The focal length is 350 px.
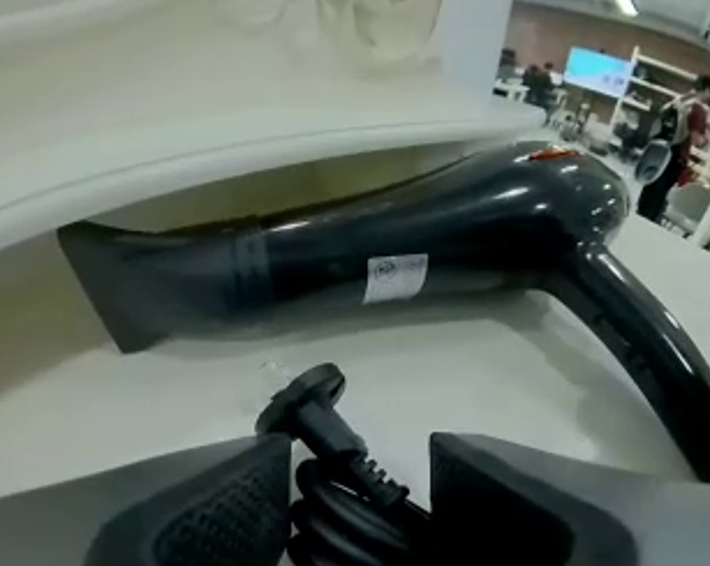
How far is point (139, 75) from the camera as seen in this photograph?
0.162m

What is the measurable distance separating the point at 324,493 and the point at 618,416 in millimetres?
154

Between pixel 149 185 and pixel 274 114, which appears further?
pixel 274 114

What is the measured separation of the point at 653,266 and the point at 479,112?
22.0cm

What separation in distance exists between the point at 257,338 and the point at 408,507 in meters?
0.107

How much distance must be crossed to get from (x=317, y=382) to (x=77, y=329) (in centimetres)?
13.7

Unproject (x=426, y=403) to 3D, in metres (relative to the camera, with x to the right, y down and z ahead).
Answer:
(0.032, 0.055, 0.152)

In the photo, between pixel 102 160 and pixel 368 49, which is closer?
pixel 102 160

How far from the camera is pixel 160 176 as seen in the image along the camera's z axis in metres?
0.105

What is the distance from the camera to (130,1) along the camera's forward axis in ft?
0.428

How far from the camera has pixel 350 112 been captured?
0.172 metres

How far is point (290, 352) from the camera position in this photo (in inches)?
6.51

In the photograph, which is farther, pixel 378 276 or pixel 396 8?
pixel 396 8

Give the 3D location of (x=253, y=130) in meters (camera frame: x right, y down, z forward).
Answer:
(-0.043, -0.063, 0.135)

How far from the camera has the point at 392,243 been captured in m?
0.141

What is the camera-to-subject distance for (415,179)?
6.23 inches

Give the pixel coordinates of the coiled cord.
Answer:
(338, 532)

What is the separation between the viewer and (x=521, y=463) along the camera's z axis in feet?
0.245
